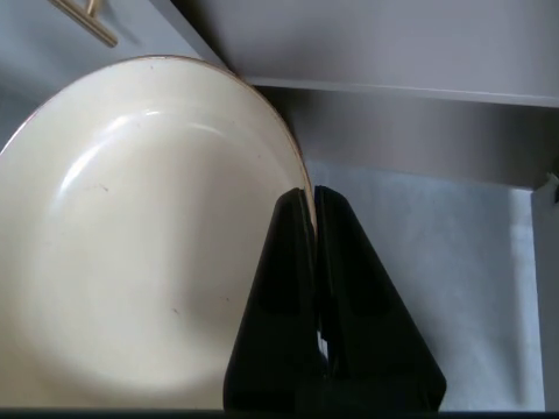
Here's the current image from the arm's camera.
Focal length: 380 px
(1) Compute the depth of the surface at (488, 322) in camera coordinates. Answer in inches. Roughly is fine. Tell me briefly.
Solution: The distance from the camera to the surface at (488, 322) is 27 inches.
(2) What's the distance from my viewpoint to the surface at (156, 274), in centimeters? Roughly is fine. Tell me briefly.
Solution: The range from the camera to the surface at (156, 274) is 17 centimeters.
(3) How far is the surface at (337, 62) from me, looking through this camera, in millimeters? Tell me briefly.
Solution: In this image, the depth of the surface at (337, 62) is roughly 438 millimeters.
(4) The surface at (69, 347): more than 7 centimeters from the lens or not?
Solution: yep
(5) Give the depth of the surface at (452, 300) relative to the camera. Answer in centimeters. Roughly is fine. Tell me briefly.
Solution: Along the camera's viewing axis, the surface at (452, 300) is 71 centimeters out.
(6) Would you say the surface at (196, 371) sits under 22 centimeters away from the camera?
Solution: yep
